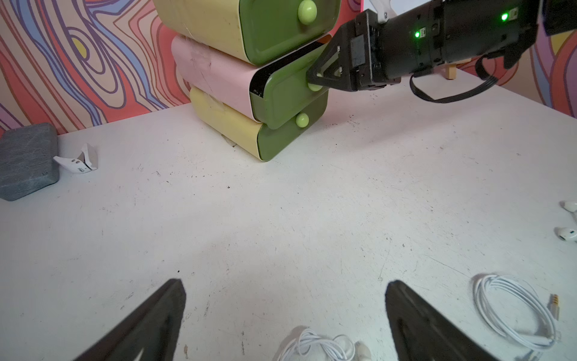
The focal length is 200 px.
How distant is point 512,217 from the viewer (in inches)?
10.93

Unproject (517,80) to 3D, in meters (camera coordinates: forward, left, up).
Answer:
(0.518, -0.588, 0.233)

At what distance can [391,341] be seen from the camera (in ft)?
0.651

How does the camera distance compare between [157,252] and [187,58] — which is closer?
[157,252]

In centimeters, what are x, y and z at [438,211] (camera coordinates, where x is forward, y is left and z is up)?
(28.7, -21.2, -4.5)

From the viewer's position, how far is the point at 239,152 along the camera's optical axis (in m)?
0.376

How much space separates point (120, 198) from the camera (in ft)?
1.040

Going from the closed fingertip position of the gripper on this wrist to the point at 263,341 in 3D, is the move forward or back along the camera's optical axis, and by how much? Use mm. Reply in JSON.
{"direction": "forward", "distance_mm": 106}

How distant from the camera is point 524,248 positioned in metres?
0.252

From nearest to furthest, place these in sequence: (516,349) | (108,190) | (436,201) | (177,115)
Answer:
(516,349), (436,201), (108,190), (177,115)

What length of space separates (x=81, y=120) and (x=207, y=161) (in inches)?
13.65

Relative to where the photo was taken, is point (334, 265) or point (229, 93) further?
point (229, 93)

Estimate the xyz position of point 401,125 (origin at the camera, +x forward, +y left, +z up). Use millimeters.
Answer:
(414, -230, 99)

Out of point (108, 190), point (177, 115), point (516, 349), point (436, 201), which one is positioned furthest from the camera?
point (177, 115)

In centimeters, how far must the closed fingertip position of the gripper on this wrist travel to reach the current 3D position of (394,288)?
4.7

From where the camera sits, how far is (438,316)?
0.072 metres

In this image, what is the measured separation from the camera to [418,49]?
0.201 meters

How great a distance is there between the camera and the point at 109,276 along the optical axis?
24.4 cm

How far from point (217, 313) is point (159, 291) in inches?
6.47

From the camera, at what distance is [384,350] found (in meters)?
0.195

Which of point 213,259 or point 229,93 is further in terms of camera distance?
point 229,93

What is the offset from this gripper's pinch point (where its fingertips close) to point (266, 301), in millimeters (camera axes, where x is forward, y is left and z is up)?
(128, 26, -78)

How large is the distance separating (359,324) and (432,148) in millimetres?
315

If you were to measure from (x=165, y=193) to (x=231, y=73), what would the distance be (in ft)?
0.665

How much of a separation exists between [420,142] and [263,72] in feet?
1.026

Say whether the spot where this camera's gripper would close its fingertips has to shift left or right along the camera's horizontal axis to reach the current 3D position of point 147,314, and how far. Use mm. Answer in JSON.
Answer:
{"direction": "left", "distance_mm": 51}

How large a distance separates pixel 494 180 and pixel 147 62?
0.693 metres
